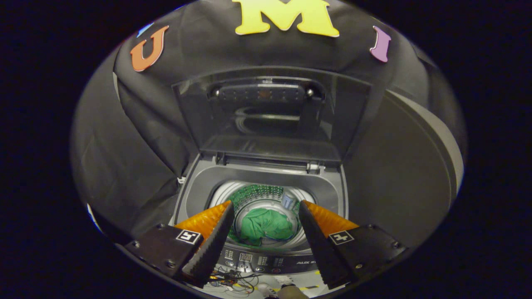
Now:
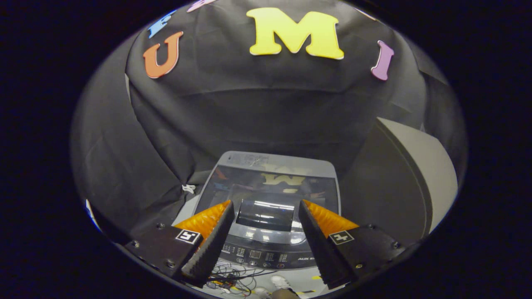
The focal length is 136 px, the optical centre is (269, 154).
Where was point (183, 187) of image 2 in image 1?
[179, 179]
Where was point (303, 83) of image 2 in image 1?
[297, 60]
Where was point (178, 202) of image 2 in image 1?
[175, 196]
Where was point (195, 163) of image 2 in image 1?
[189, 154]
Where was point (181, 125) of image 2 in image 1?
[170, 115]
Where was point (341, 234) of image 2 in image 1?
on the gripper
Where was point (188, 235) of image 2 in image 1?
on the gripper
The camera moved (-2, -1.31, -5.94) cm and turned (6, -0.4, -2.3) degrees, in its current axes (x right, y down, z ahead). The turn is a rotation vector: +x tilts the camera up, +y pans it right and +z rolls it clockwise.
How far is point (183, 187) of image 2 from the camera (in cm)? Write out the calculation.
Same point in image 1: (179, 179)
Lens distortion: too large to triangulate
Estimated depth ≈ 100.2 cm
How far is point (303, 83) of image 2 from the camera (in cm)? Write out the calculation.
Same point in image 1: (297, 60)
Lens distortion: too large to triangulate
Estimated depth ≈ 47.1 cm
